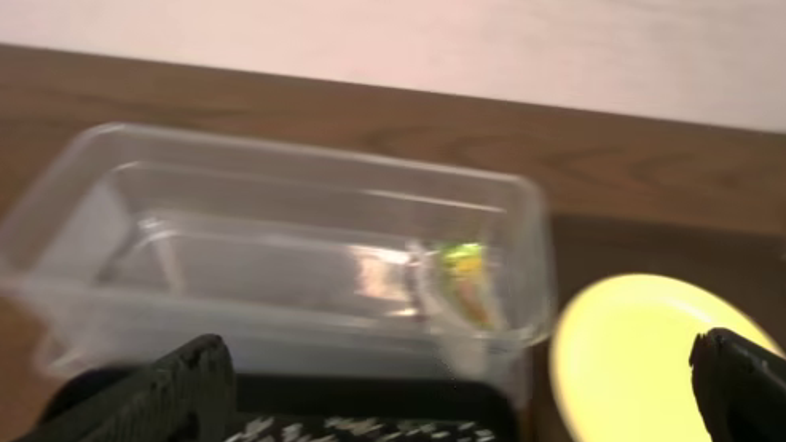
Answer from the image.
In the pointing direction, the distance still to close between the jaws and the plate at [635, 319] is 25.3 cm.
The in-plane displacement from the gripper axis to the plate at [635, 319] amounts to 14.2 cm to the right and 21.5 cm down.
